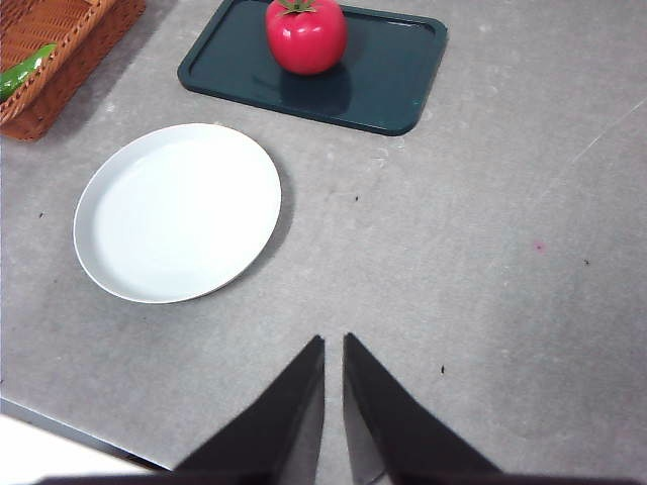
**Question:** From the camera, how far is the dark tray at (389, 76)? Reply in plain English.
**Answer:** Along the camera's viewing axis, the dark tray at (389, 76) is 47.8cm out.

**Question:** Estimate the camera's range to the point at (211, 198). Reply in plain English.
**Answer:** From where the picture was taken, the point at (211, 198) is about 42.4cm away.

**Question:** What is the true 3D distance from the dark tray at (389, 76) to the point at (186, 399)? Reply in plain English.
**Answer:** A straight line from the dark tray at (389, 76) to the point at (186, 399) would be 36.3cm long.

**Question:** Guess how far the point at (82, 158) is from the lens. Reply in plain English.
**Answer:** The camera sees the point at (82, 158) at a depth of 46.7cm.

